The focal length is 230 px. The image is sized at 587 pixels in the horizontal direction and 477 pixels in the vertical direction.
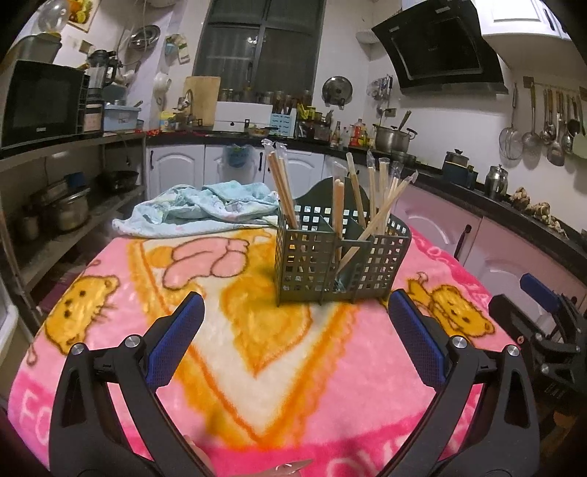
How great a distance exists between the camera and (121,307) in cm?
21.8

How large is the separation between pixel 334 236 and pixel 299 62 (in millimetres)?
2170

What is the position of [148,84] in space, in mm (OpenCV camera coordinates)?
(-1103, -1138, 1179)

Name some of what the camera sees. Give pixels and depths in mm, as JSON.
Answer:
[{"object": "pink cartoon blanket", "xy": [235, 330], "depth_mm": 233}, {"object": "crumpled light blue cloth", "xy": [206, 208], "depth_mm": 478}, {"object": "utensil holder", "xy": [342, 257], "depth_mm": 283}]

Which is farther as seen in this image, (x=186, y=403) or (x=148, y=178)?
(x=148, y=178)

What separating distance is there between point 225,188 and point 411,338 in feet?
1.941

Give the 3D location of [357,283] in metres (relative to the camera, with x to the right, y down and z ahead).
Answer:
(0.088, 0.068, 0.294)

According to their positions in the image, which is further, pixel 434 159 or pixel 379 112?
pixel 379 112

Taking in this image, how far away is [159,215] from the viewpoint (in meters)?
0.451

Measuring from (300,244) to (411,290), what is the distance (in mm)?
228

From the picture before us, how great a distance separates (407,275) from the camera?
38.2cm

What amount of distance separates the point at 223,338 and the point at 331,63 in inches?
90.01

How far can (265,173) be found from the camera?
146.5 centimetres

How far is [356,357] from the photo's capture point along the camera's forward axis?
0.708 feet

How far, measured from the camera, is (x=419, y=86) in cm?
110.6

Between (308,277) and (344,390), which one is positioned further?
(308,277)

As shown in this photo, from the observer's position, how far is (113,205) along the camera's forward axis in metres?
0.875

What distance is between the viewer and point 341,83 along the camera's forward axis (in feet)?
5.629
